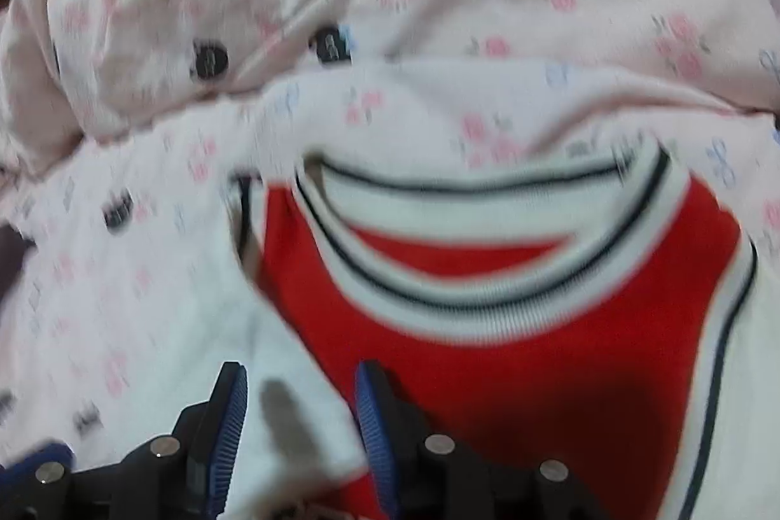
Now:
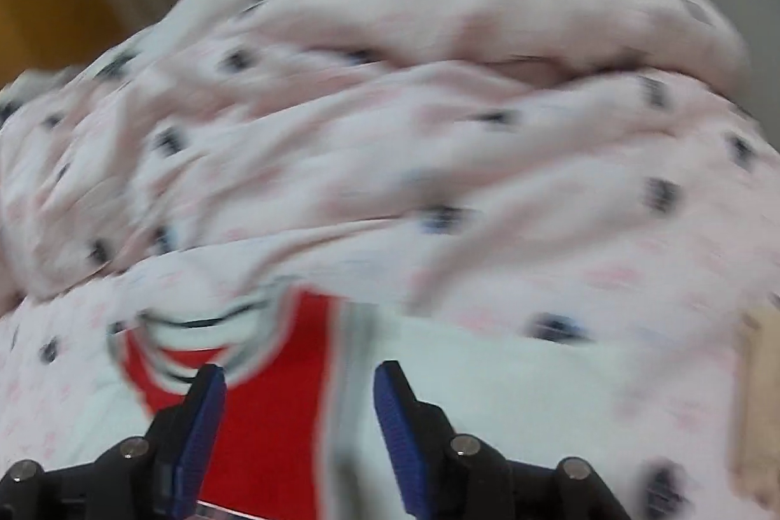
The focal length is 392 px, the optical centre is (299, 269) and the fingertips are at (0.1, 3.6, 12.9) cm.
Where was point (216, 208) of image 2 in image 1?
[452, 2]
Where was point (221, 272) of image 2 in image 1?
[479, 108]
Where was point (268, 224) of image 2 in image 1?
[567, 48]
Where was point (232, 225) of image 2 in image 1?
[492, 33]
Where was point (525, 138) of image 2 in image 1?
out of view
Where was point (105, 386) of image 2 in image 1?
[215, 277]
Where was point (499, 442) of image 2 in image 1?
out of view
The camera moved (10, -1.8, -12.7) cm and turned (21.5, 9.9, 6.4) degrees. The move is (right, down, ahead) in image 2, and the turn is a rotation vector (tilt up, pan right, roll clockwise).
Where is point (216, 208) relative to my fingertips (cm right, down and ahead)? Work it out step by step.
Match in image 1: (452, 2)
Lens distortion: too large to triangulate
Depth: about 30.8 cm
Right of the camera: about -6.7 cm
Down from the camera: about -4.9 cm
Offset = (right, down, depth) - fingertips = (-6.7, -4.9, 30.8) - (0.1, 3.6, 12.9) = (-6.8, -8.5, 17.9) cm
Would closing now pinch that exact spot? no
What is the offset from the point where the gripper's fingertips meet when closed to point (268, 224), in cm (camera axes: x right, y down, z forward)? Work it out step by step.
Match in image 1: (567, 48)
Lens distortion: too large to triangulate
Depth: about 28.1 cm
Right of the camera = (x - centre x) * depth / focal length = (268 - 299) * 28.1 / 392 = -2.2 cm
Down from the camera = (y - centre y) * depth / focal length = (224 - 269) * 28.1 / 392 = -3.2 cm
Offset = (right, down, depth) - fingertips = (-2.2, -3.2, 28.1) - (0.1, 3.6, 12.9) = (-2.3, -6.8, 15.2) cm
Would closing now pinch that exact spot? no
